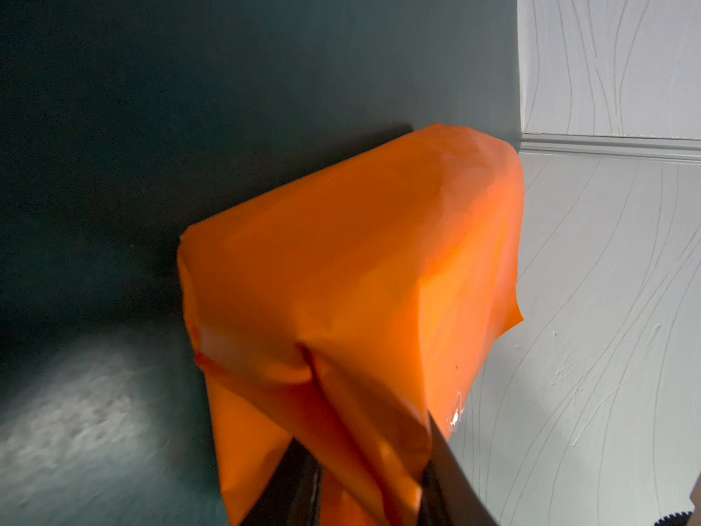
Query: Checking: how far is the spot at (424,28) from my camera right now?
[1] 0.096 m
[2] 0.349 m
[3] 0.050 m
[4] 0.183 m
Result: [4] 0.183 m
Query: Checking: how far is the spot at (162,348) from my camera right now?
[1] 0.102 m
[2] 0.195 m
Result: [1] 0.102 m
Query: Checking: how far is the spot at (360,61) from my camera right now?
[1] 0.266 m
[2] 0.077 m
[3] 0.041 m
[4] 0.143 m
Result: [4] 0.143 m
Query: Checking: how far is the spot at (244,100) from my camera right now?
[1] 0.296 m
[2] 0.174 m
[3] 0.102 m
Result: [3] 0.102 m
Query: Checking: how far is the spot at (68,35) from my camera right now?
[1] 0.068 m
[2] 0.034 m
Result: [1] 0.068 m
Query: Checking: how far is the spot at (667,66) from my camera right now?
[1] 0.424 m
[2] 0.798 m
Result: [1] 0.424 m
